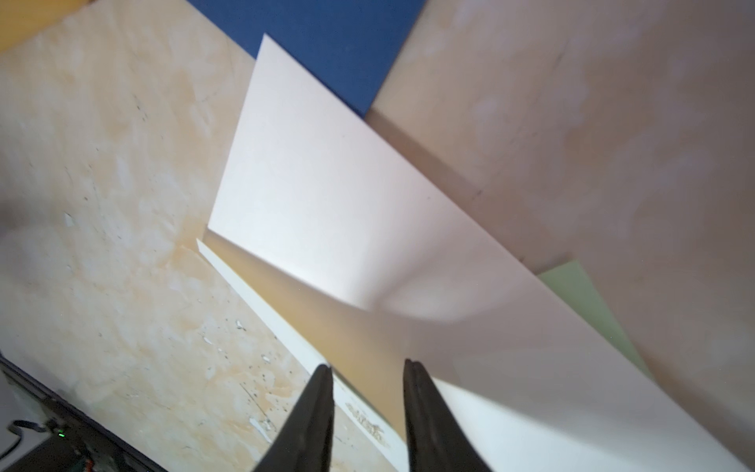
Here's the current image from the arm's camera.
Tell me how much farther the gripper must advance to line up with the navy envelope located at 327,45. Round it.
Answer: 4 centimeters
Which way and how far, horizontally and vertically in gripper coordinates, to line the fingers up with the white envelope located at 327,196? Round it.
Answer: 2 centimeters left and 5 centimeters up
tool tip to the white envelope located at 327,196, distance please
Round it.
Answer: 6 centimeters
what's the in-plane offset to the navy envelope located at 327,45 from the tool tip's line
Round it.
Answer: 1 centimeter left / 10 centimeters up
